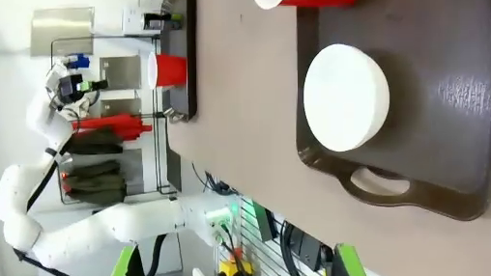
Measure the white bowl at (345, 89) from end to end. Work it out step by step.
Real size ≈ 10.8 cm
Edges: (346, 45), (346, 151)
Apparent size = 151 - 45 = 106 px
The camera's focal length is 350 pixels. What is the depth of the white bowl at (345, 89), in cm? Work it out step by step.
Distance = focal length × real size / apparent size = 350 × 10.8 / 106 = 35.7 cm
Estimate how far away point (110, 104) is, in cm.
404.4
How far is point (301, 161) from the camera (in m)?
0.52
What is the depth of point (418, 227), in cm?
33.0
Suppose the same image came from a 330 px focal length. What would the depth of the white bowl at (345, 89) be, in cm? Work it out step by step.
Distance = focal length × real size / apparent size = 330 × 10.8 / 106 = 33.6 cm
